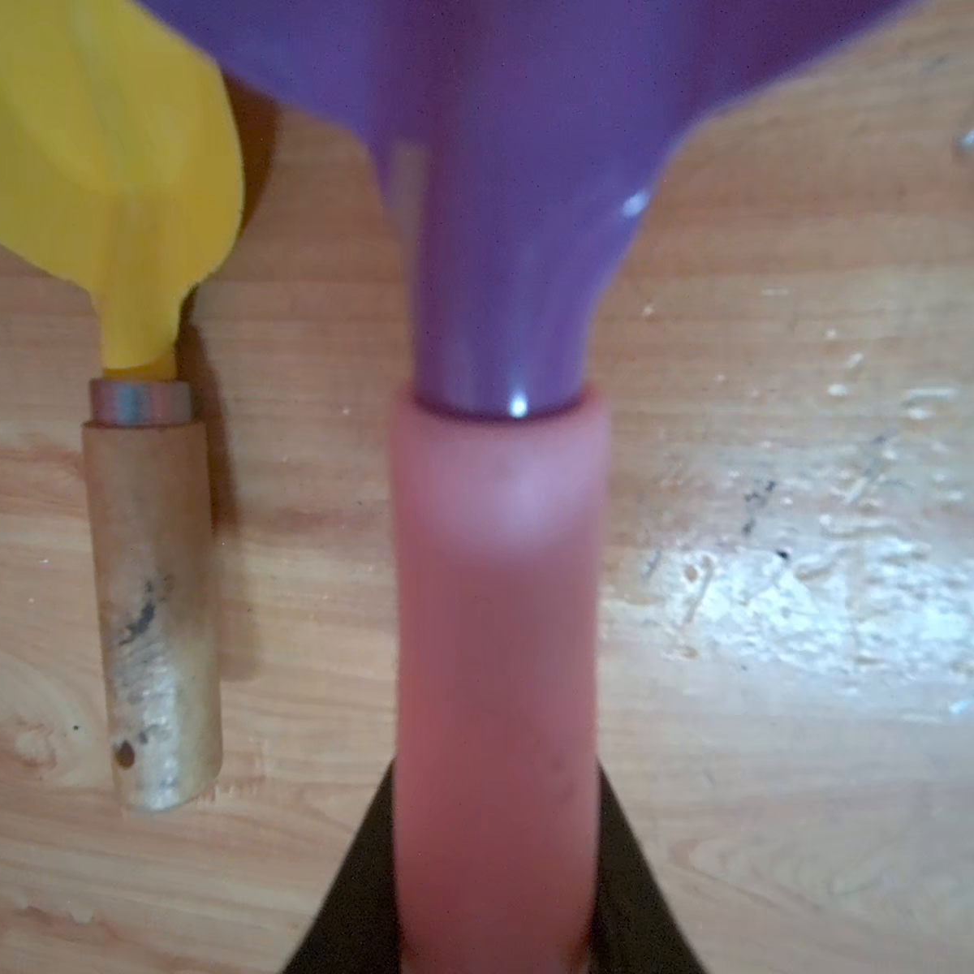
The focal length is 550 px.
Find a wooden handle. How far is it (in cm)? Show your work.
Position in the image: (148, 481)
Edges: (143, 428), (166, 808)
Size in pixels = sqrt((166 - 143)^2 + (808 - 428)^2) = 381 px
Real size: about 7.9 cm
Distance from the camera = focal length * real size / size in pixels = 550 * 7.9 / 381 = 11.4 cm
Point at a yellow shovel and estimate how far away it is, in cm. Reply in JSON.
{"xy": [56, 113], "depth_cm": 10.2}
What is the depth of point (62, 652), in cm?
15.6
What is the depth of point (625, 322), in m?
0.10
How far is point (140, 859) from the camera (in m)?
0.18
